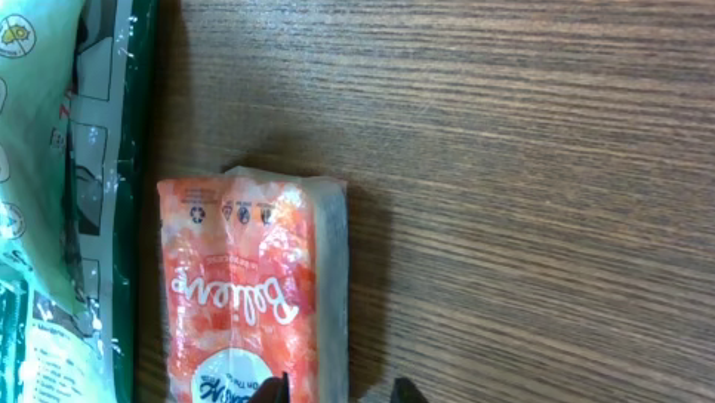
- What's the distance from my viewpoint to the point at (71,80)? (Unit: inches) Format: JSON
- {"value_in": 6.3}
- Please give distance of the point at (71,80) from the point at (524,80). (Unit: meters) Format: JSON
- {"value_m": 0.144}
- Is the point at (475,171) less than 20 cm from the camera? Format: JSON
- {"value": true}
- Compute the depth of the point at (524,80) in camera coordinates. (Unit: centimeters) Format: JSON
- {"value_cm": 11.9}
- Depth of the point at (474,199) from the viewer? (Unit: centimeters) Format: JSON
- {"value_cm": 12.7}
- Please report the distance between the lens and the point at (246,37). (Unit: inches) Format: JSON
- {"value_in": 5.9}
